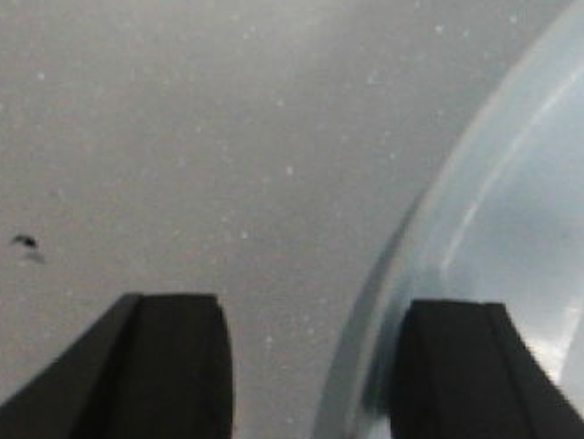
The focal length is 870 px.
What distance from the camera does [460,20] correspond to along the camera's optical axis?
124mm

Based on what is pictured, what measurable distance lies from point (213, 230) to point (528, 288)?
0.049 meters

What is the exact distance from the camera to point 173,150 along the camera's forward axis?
12.1cm

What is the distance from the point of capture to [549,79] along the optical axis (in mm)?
128

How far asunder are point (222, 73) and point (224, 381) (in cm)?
4.1

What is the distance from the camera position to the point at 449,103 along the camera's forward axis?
127 millimetres

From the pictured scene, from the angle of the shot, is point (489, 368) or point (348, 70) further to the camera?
point (348, 70)

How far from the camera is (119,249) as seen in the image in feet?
0.406

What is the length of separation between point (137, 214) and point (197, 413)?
3.9cm

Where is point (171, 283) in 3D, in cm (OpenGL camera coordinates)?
(-1.7, -0.9, -12.5)

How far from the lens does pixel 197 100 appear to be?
11.9 centimetres

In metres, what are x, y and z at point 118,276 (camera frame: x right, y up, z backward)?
(-0.025, -0.008, -0.125)

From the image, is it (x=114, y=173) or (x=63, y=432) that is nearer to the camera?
(x=63, y=432)

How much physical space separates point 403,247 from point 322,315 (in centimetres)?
1.6

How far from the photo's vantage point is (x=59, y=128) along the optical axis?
11.9cm

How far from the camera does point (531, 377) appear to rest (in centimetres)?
9.9

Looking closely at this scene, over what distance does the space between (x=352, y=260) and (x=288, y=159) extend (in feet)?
0.061

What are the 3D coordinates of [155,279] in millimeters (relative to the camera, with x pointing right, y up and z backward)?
(-20, -9, -125)

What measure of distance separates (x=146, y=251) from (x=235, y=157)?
1.8 centimetres

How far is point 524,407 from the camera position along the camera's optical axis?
0.305 ft

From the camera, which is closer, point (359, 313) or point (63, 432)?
point (63, 432)
